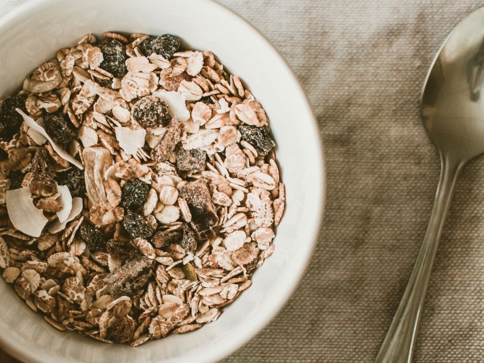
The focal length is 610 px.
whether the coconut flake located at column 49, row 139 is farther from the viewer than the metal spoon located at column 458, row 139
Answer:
no
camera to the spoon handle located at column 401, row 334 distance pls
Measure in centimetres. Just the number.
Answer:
25.6
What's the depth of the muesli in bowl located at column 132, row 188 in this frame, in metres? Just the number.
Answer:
0.224
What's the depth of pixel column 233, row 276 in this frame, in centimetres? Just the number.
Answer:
22.2
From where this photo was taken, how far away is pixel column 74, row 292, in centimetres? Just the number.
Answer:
22.2
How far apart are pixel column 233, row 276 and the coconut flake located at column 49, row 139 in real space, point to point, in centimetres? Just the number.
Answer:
8.3
